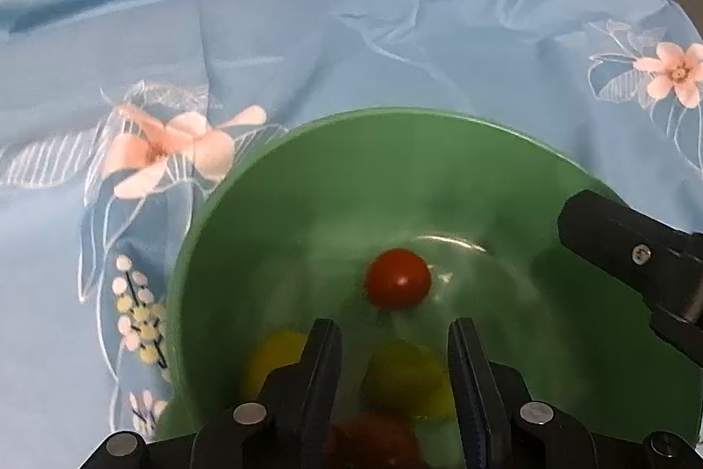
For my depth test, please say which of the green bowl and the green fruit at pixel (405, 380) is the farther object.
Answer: green bowl
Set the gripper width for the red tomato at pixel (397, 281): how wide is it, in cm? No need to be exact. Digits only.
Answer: 3
